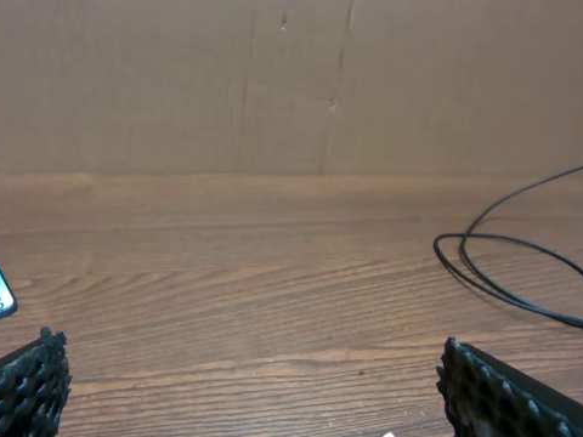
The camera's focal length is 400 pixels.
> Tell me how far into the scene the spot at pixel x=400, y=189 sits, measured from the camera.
26.4 in.
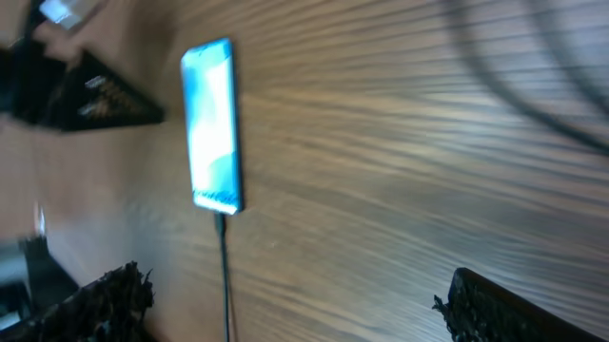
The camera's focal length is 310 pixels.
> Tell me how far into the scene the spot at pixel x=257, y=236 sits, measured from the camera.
11.4 in.
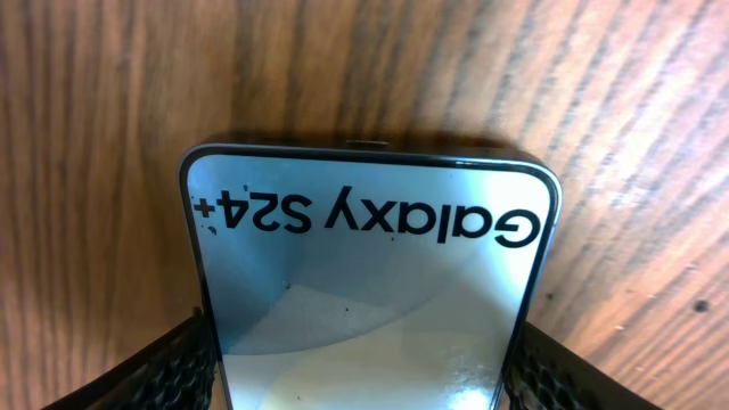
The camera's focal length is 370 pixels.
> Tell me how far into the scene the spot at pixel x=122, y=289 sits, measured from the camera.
3.8 in.
